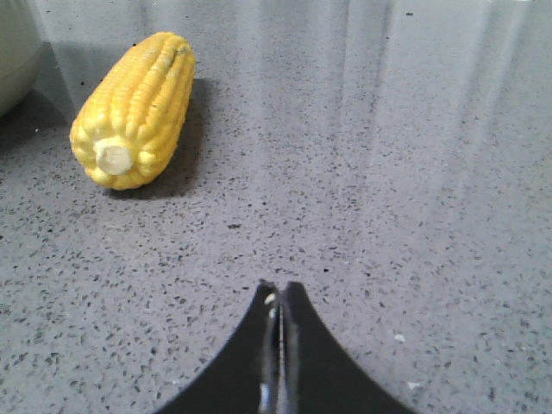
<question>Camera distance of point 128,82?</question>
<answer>About 21.7 cm from the camera.</answer>
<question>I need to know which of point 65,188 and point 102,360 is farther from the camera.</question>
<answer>Point 65,188, I'd say.</answer>
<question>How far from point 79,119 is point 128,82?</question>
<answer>They're about 3.3 cm apart.</answer>
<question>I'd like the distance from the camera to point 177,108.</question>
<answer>Estimated at 22.9 cm.</answer>
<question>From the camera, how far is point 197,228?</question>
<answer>Around 20.0 cm.</answer>
